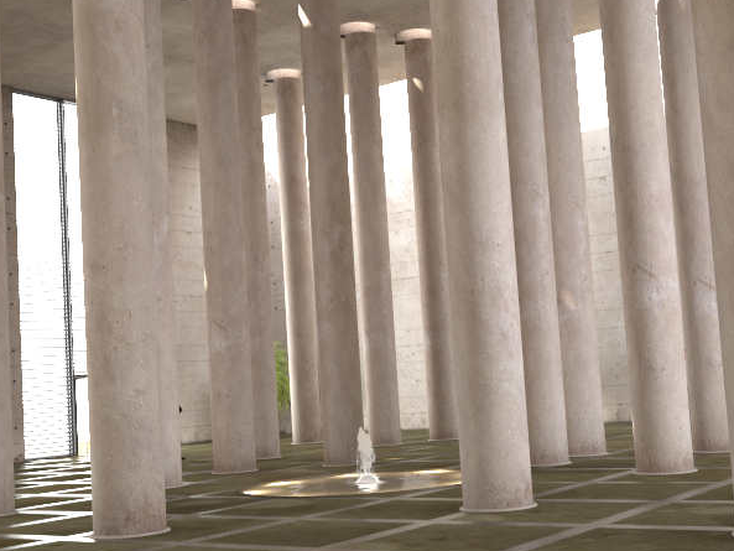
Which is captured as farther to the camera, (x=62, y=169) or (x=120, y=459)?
(x=62, y=169)

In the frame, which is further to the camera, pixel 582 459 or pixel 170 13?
pixel 170 13

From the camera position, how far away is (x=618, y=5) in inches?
615

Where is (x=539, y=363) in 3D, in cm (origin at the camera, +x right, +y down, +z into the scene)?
(281, 143, 1777)

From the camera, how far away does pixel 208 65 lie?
21.5 m

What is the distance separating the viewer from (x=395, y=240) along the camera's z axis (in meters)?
34.8

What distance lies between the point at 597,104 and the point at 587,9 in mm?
3929

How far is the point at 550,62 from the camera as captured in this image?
65.0 ft

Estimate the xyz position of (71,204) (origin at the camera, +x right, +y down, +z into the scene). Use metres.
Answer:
(-8.76, -2.09, 32.98)

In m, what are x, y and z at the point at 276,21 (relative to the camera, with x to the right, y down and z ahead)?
(-2.21, -6.22, 27.13)

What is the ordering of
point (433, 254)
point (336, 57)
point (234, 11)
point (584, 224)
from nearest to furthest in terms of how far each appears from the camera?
1. point (584, 224)
2. point (336, 57)
3. point (234, 11)
4. point (433, 254)

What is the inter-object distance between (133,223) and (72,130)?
22112 mm

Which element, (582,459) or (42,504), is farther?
(582,459)

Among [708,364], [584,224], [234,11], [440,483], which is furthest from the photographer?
[234,11]

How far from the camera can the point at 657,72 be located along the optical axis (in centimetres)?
1560

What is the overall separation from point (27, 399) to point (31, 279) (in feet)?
11.2

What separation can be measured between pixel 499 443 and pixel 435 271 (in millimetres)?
15702

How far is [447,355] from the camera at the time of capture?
90.4 feet

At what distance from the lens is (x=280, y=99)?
3120 cm

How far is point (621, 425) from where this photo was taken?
28.9m

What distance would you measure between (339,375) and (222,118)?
5469 millimetres

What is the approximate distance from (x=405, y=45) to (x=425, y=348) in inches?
311

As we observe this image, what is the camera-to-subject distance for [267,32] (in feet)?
91.6
